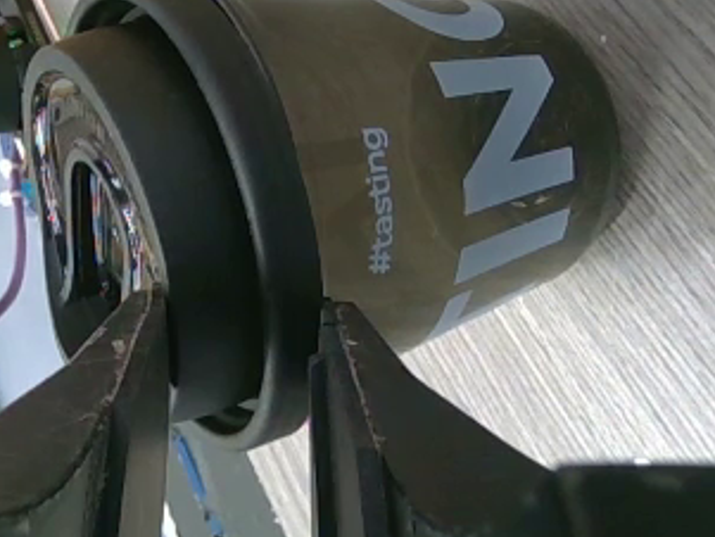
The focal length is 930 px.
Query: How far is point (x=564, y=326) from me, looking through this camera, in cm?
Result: 23.1
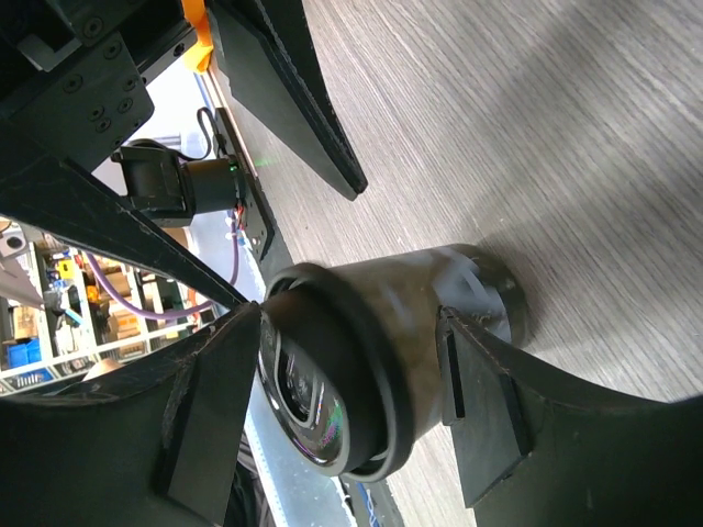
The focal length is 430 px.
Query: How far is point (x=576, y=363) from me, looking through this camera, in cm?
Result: 18.4
